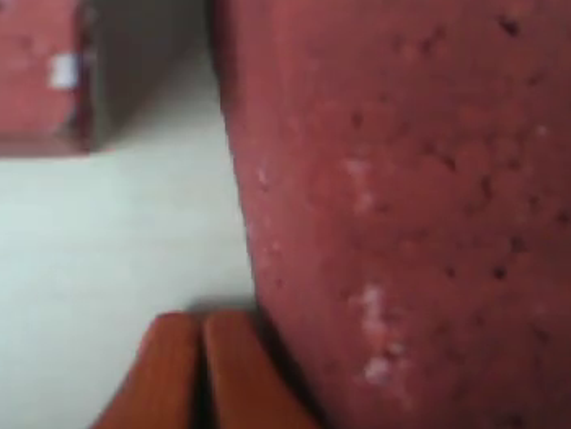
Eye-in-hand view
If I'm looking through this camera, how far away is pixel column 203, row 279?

about 126 millimetres

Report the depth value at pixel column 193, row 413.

about 92 millimetres

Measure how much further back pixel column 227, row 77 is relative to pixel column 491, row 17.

about 34 millimetres

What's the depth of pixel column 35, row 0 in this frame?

about 72 millimetres

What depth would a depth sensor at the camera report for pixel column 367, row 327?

about 79 millimetres

